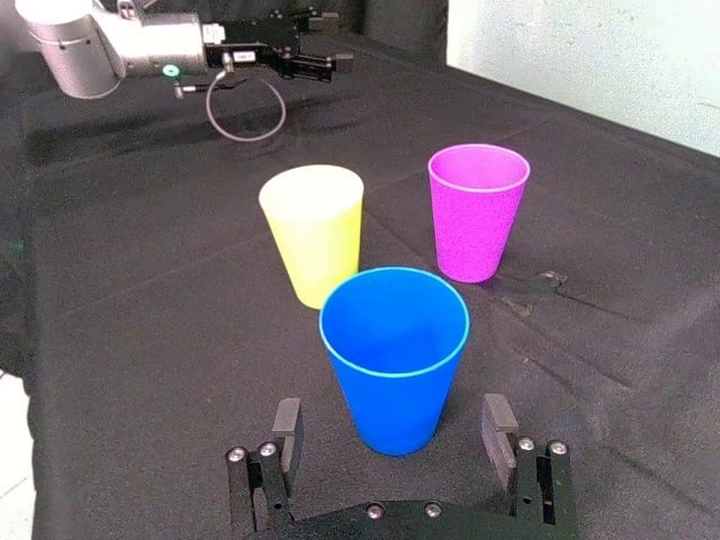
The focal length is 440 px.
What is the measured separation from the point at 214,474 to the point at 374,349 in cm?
10.3

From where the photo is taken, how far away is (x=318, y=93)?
0.634 metres

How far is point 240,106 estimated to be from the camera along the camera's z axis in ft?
1.996

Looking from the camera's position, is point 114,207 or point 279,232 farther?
point 114,207

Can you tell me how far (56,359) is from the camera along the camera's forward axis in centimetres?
28.7

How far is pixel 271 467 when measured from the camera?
0.490 ft

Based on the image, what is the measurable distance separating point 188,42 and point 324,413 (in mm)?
381

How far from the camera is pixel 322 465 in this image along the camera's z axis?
22.5 cm

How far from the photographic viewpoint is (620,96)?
2.466 ft

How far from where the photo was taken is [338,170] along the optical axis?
28.7cm

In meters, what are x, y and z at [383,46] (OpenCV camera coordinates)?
(0.034, -0.419, 0.800)

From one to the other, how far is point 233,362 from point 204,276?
0.094 m

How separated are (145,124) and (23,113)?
217 millimetres

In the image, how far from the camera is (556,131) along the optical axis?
0.502m

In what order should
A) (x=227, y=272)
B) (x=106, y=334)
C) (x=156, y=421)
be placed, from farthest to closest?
(x=227, y=272), (x=106, y=334), (x=156, y=421)

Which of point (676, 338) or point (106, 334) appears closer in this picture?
point (676, 338)

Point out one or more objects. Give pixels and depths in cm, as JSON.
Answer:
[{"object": "yellow-green cup", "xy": [314, 230], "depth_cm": 25.1}, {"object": "blue cup", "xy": [393, 339], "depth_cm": 23.6}]

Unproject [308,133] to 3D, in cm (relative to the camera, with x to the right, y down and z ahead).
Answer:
(-6.7, -17.3, 53.1)
